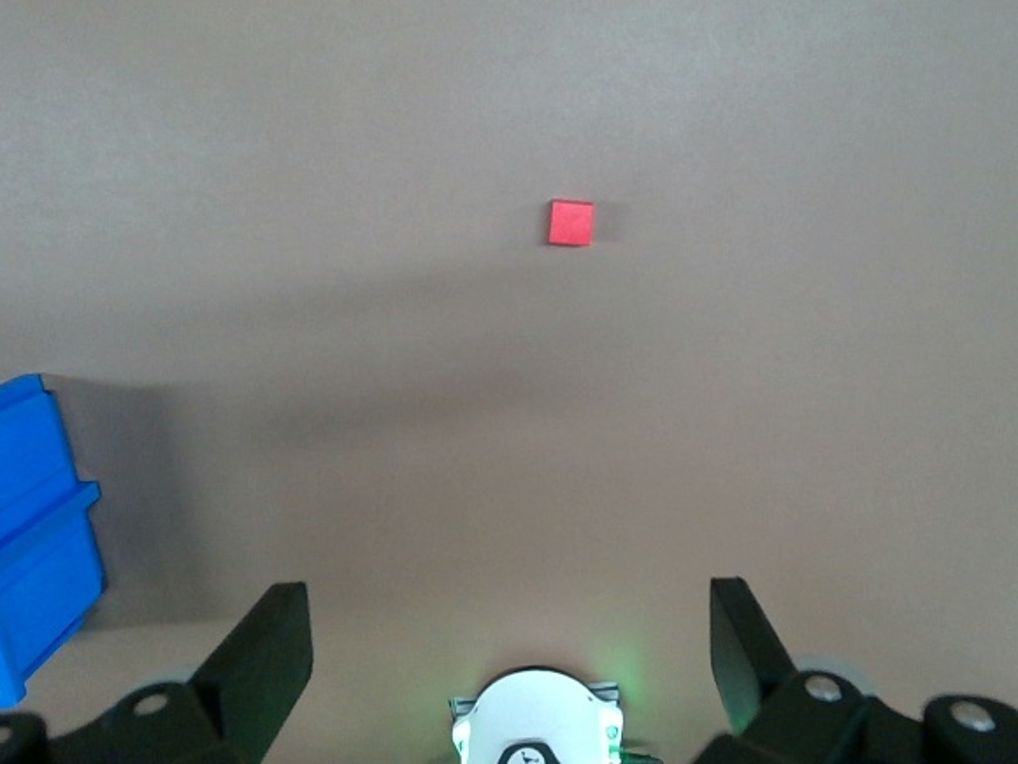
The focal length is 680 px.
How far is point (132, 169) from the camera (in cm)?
59.0
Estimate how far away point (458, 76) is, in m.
0.57
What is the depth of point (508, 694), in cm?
71.4
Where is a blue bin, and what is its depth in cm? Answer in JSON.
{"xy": [48, 578], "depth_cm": 61.4}
